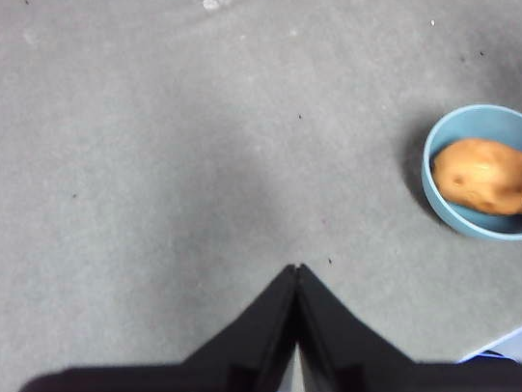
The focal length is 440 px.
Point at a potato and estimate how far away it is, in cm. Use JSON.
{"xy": [486, 176], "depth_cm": 36.1}
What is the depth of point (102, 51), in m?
0.450
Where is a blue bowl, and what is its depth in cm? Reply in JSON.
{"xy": [504, 125], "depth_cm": 39.1}
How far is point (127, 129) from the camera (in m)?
0.418
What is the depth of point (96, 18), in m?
0.466
